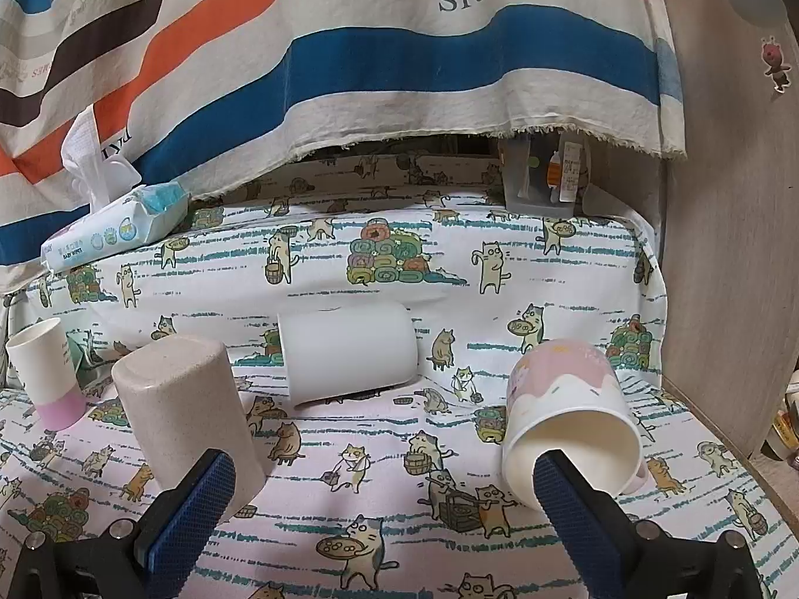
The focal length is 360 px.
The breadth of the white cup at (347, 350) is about 0.070 m.
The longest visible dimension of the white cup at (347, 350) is 0.108 m.
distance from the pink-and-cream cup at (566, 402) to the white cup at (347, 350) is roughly 0.171 m
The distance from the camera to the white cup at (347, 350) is 0.283 m.
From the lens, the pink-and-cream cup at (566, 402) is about 0.163 m away.
